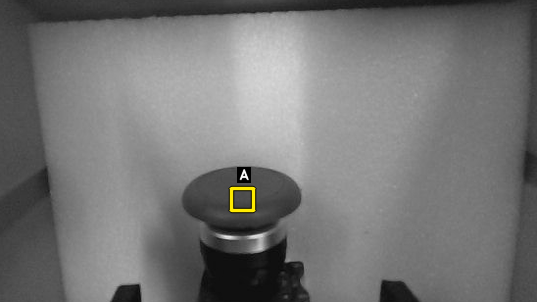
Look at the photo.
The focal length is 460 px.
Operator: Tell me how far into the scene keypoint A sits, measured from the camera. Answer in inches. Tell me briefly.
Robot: 5.7 in or so.
